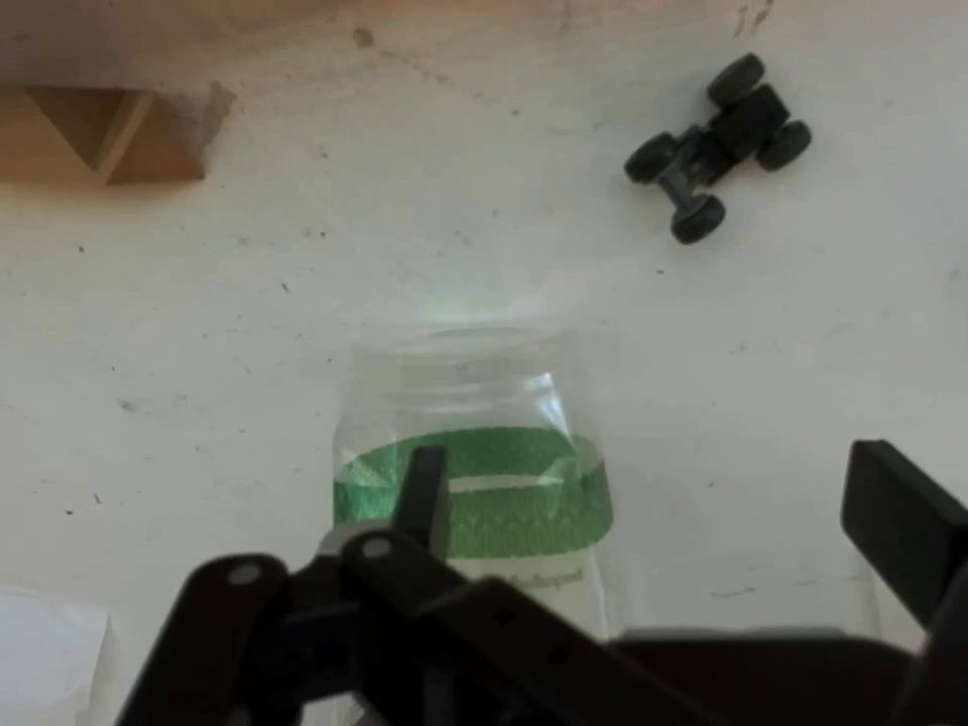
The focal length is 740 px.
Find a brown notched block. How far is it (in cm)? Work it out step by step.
Pixel: (4, 132)
Opposite edges: (33, 181), (37, 85)
Apparent size = sqrt((37 - 33)**2 + (181 - 85)**2) = 96 px
Real size ~ 2.1 cm
Distance = focal length * real size / apparent size = 740 * 2.1 / 96 = 16.2 cm
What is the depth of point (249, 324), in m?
0.201
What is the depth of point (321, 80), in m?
0.178
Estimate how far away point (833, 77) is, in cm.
17.5
